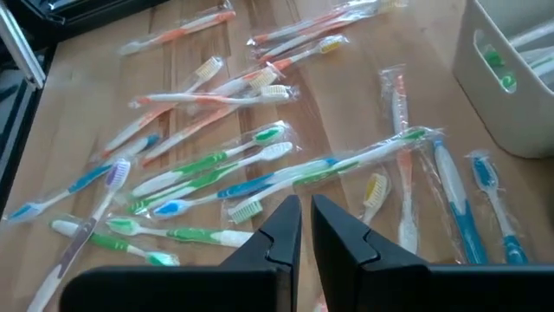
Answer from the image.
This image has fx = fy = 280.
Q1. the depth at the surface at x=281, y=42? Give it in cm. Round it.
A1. 35 cm from the camera.

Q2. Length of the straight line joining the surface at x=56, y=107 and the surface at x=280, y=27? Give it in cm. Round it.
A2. Just about 35 cm.

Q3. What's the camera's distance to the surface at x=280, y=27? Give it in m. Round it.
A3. Looks like 0.37 m.

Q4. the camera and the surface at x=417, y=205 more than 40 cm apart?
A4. no

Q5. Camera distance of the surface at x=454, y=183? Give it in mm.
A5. Looks like 227 mm.

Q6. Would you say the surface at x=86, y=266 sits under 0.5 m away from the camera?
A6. yes

